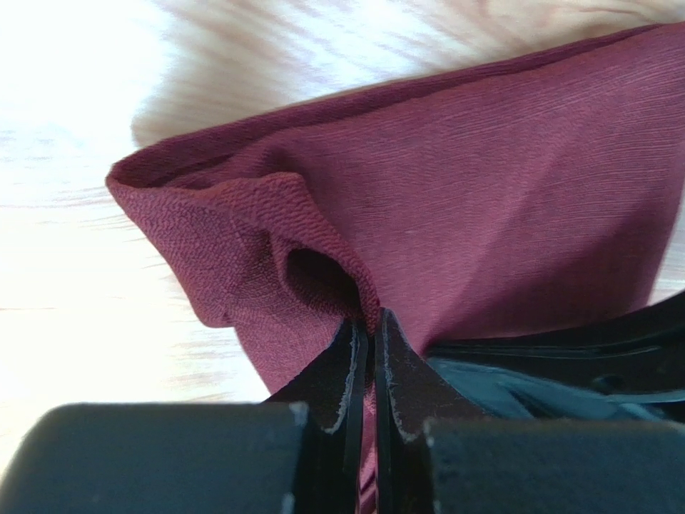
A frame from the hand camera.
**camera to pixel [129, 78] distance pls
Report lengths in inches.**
5

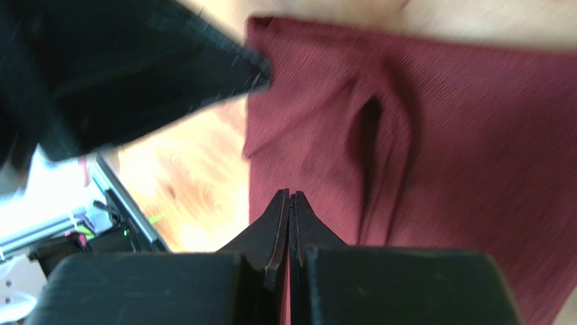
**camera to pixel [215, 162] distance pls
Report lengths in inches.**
10

